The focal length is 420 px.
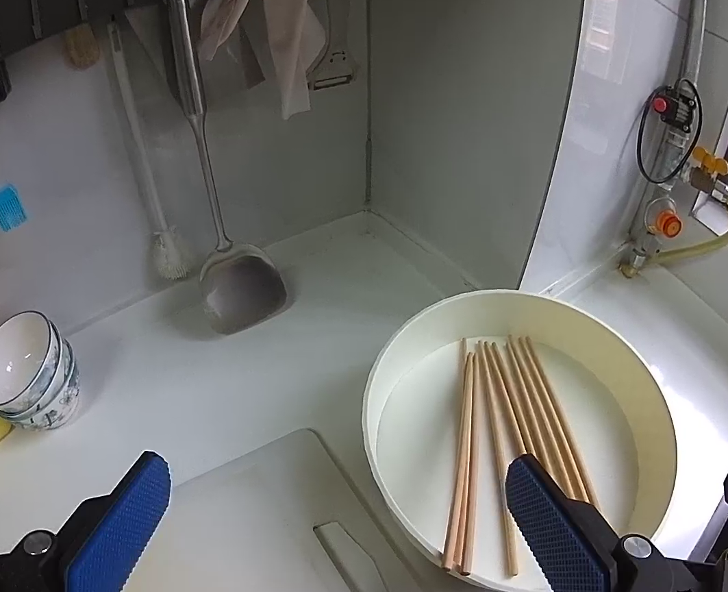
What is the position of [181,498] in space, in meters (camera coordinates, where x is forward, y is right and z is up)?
(0.298, -0.152, -0.167)

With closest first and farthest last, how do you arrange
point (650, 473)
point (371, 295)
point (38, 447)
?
1. point (650, 473)
2. point (38, 447)
3. point (371, 295)

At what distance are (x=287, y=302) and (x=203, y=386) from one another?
6.09 inches

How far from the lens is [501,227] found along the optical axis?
16.19 inches

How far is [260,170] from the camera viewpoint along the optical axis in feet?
1.574

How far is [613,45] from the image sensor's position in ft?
0.898

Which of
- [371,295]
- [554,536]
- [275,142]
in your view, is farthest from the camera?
[371,295]

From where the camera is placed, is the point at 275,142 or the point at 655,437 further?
the point at 275,142

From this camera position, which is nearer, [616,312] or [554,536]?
[554,536]

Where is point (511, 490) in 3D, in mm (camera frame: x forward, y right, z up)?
(98, 40, -51)

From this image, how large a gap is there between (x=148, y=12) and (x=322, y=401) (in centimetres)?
41.1

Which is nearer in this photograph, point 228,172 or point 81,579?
point 81,579

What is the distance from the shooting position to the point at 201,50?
0.309m

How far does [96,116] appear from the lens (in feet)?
1.096

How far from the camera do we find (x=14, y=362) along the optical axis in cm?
32.9

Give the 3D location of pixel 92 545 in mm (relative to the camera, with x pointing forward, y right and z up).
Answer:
(57, -51, -46)

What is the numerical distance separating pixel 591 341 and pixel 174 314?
1.600 feet

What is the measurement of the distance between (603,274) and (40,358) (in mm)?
716

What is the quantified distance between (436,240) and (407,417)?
0.779 ft

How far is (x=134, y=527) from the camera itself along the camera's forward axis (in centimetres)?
7.4

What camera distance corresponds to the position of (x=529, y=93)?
313 millimetres

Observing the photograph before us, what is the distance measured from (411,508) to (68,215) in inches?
17.36

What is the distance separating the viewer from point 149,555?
25.3 centimetres
